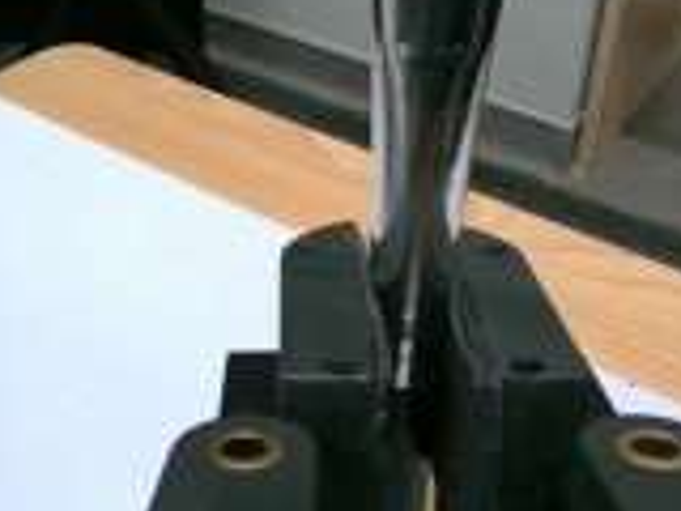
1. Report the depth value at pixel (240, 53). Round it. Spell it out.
Six feet
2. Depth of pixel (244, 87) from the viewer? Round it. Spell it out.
Six feet
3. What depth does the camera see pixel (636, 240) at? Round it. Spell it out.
Five feet
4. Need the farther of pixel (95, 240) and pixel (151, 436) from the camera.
Pixel (95, 240)
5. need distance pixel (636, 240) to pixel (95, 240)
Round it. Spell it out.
Four feet
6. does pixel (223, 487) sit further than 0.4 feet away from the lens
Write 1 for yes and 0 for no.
0
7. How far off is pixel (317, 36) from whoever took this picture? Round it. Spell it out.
Five feet
